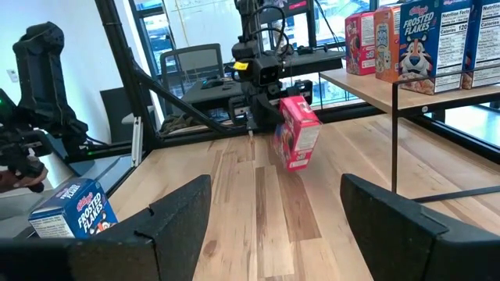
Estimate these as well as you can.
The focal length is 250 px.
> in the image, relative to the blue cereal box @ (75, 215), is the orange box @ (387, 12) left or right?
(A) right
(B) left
(A)
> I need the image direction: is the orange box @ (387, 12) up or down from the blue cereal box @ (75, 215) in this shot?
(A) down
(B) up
(B)
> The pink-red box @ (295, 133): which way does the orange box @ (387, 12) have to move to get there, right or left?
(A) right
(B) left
(B)
